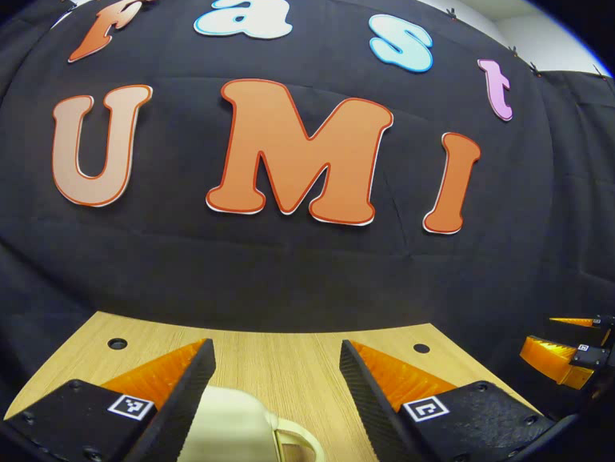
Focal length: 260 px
The real-world distance between point (132, 180) and point (409, 236) is approximately 27 in.
From the camera's viewpoint, the closer of the light wooden table located at (281, 366) and point (400, 101) is point (400, 101).
Between point (373, 307) and point (132, 180), the greater distance from the camera belongs to point (373, 307).
The camera's distance to point (337, 283) comes out to 25 in.
From the viewpoint of this photo, point (313, 106) is 18 in away.
The camera depth at point (409, 236) is 25 in.
The distance between the lens and point (282, 179) is 20 in.
